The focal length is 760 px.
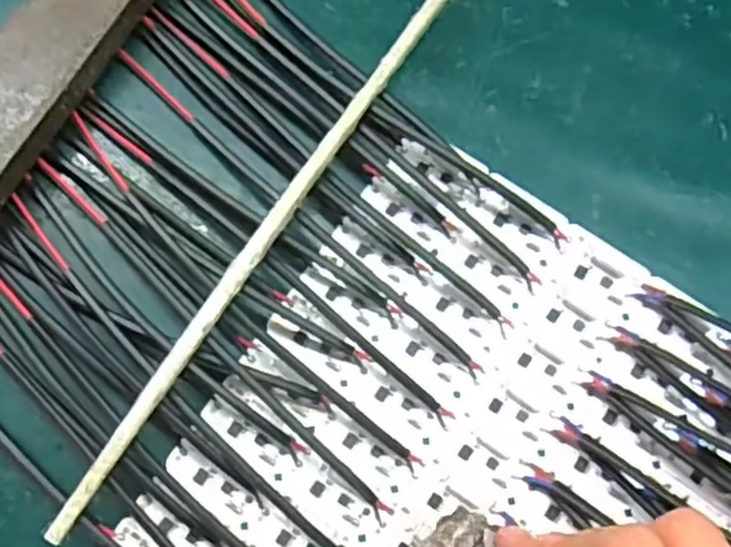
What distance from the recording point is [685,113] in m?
0.312

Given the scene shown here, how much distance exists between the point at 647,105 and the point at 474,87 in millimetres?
69

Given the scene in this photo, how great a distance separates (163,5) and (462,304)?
0.165m

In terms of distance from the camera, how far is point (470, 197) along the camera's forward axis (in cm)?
29.2

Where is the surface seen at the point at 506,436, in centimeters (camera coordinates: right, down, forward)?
(4.9, 5.7, 27.0)

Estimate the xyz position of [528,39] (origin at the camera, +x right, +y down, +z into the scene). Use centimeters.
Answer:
(6.5, -9.3, 31.4)

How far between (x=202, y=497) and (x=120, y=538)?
0.030 metres

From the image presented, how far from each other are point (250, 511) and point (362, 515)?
0.127ft

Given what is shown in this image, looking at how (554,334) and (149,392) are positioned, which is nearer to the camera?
(149,392)

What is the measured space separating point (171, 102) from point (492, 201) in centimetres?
12.8

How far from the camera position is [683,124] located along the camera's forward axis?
1.019 ft

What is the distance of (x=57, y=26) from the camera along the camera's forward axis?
0.272 metres

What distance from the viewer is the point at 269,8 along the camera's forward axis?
0.995ft

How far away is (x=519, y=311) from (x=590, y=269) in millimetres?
31

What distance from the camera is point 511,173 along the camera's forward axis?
298mm

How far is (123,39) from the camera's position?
11.31 inches

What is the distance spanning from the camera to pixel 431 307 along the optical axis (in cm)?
27.9

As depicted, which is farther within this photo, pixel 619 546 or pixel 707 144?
pixel 707 144

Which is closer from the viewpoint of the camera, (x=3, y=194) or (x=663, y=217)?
(x=3, y=194)

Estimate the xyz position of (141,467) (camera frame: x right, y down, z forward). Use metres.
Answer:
(-0.074, 0.064, 0.245)

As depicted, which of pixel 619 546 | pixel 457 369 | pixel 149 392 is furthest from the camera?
pixel 457 369

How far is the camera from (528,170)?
0.299 metres

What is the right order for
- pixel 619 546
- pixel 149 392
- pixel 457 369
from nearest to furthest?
pixel 619 546, pixel 149 392, pixel 457 369
